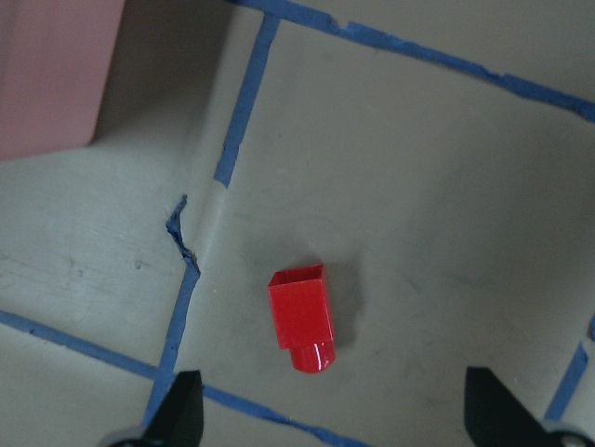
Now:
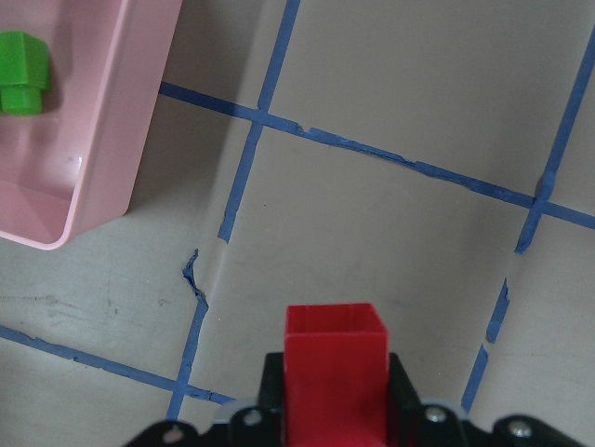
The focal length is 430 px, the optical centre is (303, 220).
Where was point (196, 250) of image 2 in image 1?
[184, 195]
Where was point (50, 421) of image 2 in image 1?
[5, 407]
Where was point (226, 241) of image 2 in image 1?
[225, 185]
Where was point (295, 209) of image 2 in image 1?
[322, 143]
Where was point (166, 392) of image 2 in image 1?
[146, 381]
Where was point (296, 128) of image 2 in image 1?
[327, 22]
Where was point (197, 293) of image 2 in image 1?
[186, 255]
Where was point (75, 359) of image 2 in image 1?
[32, 333]
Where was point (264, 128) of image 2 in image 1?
[282, 23]
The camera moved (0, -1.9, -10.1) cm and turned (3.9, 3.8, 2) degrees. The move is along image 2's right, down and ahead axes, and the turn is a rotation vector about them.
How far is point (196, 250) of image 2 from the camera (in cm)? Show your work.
In image 1: (184, 195)
Lens distortion: small
With the camera's turn undone = (184, 195) rotated by (-3.9, -3.8, -2) degrees = (153, 229)
Shift in x = 153 - 196 = -43 px
Pixels from centre = 153 - 303 = -150 px
Depth = (focal length * move right - pixels from centre * move ahead) / shift = (430 * 0 - (-150) * (-10.1)) / (-43) = (0 - 1515) / (-43) = -1515 / (-43) = 35.2 cm
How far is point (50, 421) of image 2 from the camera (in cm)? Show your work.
In image 1: (5, 407)
Lens distortion: small
With the camera's turn undone = (5, 407) rotated by (-3.9, -3.8, -2) degrees = (-43, 466)
Shift in x = -43 - 50 = -93 px
Pixels from centre = -43 - 303 = -346 px
Depth = (focal length * move right - pixels from centre * move ahead) / shift = (430 * 0 - (-346) * (-10.1)) / (-93) = (0 - 3494.6) / (-93) = -3494.6 / (-93) = 37.6 cm
